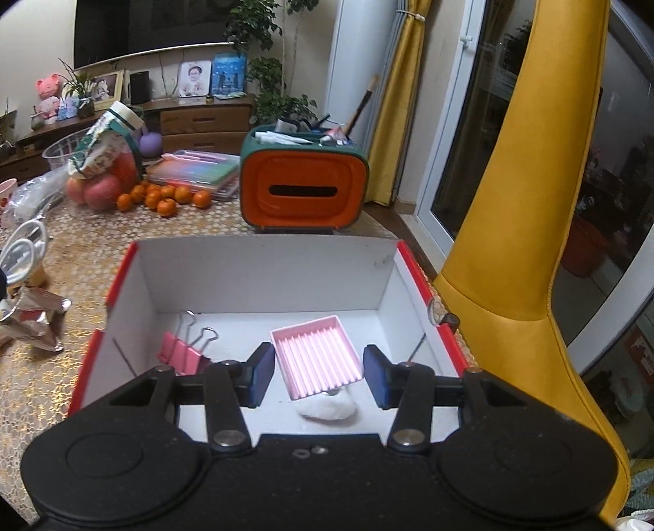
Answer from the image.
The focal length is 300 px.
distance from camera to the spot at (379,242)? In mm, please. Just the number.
313
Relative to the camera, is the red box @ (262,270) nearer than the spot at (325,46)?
Yes
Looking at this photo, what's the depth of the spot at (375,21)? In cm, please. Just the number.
107
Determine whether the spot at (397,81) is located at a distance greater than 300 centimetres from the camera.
No
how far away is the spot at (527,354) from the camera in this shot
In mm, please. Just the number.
348
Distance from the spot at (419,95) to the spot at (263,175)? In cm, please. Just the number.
132
